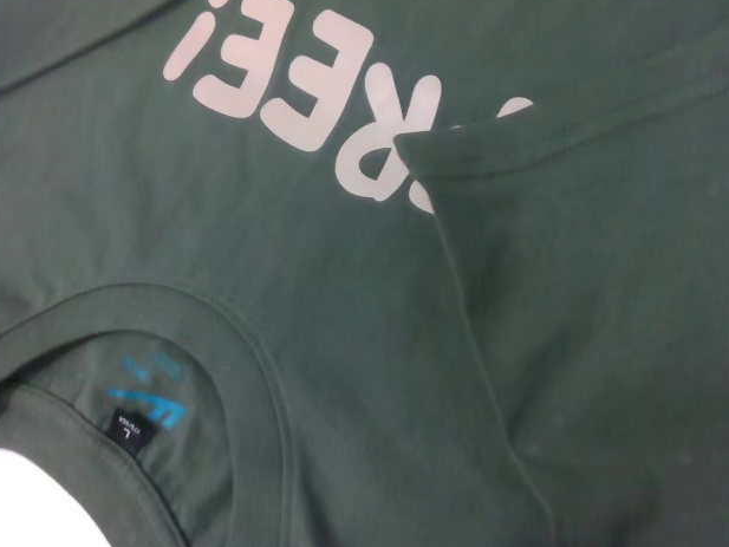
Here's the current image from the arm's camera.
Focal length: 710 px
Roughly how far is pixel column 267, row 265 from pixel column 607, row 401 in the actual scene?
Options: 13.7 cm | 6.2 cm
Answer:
13.7 cm
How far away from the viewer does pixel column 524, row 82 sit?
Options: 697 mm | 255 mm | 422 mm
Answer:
255 mm
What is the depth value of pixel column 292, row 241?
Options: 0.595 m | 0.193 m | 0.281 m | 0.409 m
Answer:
0.281 m
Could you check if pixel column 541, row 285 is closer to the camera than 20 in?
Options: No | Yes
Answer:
Yes
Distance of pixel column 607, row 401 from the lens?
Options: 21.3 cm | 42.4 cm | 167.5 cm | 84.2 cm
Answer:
21.3 cm
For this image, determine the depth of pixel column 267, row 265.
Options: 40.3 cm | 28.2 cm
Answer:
28.2 cm
